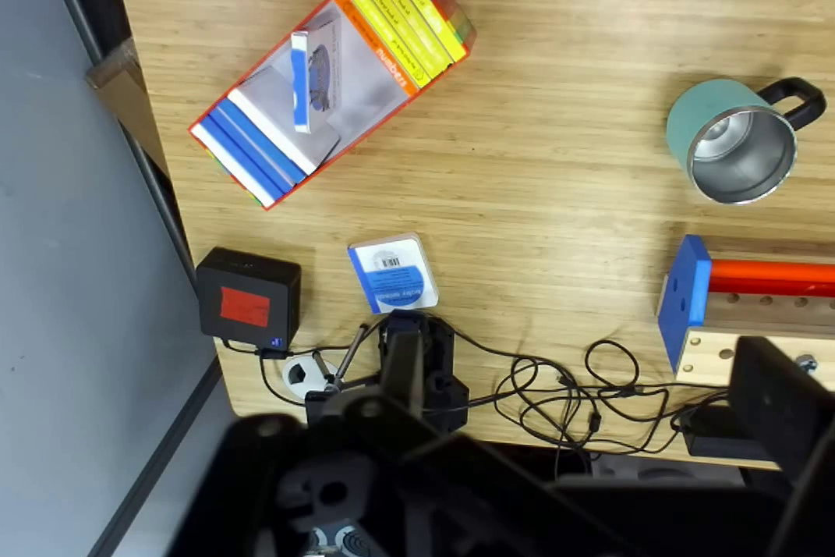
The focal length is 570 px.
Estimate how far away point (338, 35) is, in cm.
54.7
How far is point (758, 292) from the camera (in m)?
0.702
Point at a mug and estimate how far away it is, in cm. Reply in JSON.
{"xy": [731, 137], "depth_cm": 60.1}
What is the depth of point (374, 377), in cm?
82.2
